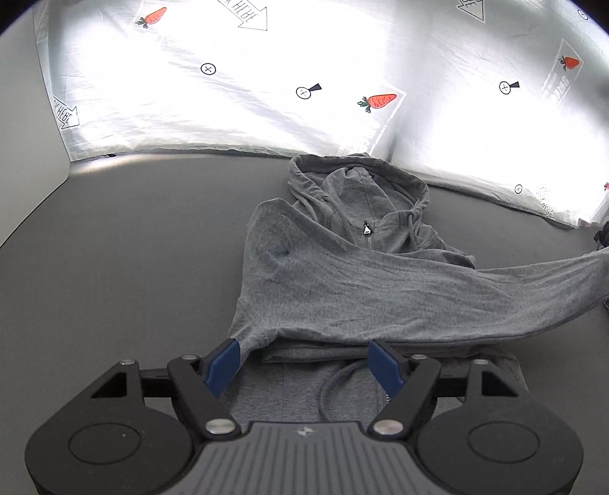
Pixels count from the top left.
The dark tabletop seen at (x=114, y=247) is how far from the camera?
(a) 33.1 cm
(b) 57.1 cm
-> (a) 33.1 cm
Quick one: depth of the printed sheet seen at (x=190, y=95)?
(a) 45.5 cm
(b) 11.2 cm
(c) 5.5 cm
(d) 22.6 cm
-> (a) 45.5 cm
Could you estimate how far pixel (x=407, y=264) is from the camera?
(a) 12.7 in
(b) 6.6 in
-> (a) 12.7 in
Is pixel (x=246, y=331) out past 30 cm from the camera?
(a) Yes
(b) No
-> (b) No
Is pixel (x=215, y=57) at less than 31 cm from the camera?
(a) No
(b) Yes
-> (a) No
